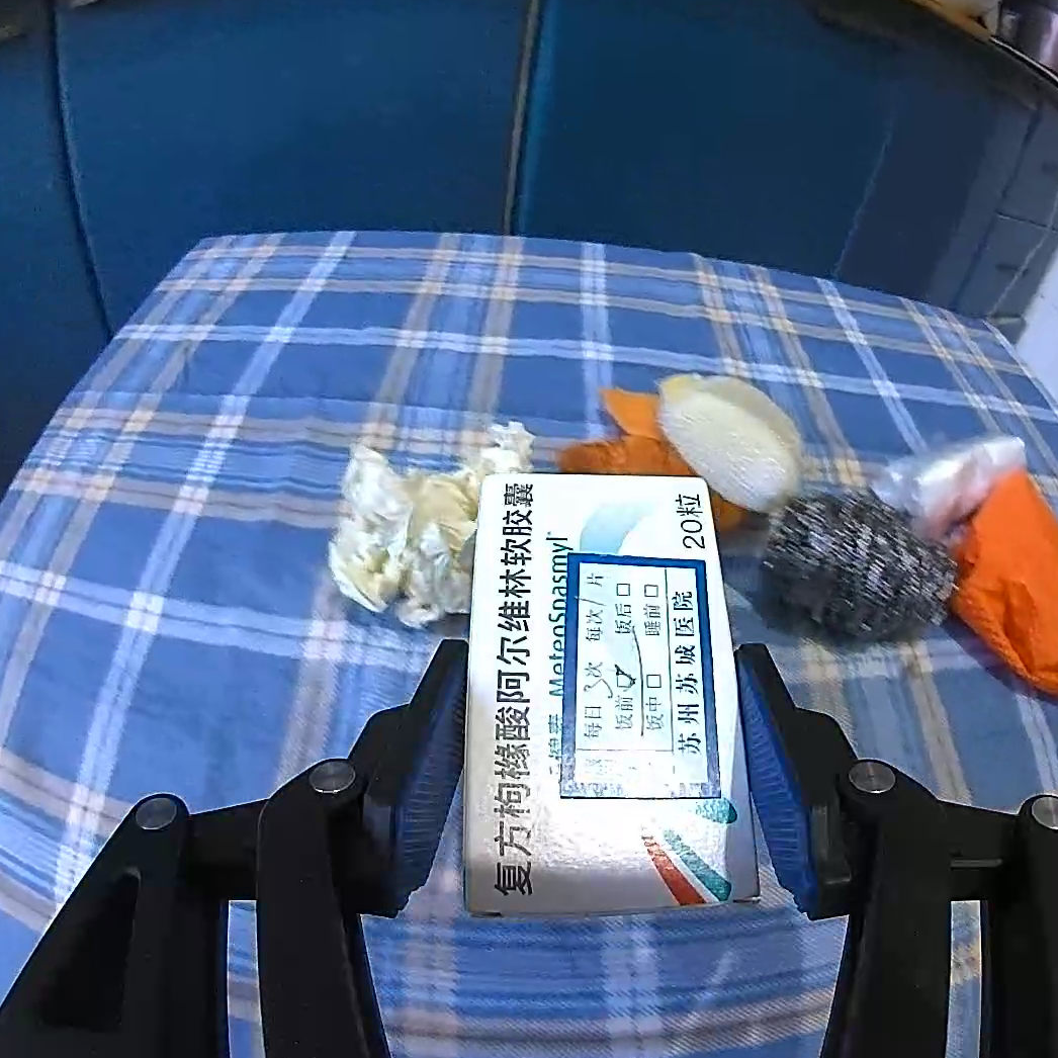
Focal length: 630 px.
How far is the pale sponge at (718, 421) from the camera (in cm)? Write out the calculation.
Physical span ≈ 4.7 cm
Opposite edges: (676, 377), (791, 496)
Span in the image = √((791 − 676)² + (496 − 377)²) = 165 px
Distance = focal length × physical span ÷ span in the image = 630 × 4.7 ÷ 165 = 17.9 cm
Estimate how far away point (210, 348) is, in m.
0.246
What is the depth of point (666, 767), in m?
0.101
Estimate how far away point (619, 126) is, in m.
0.499
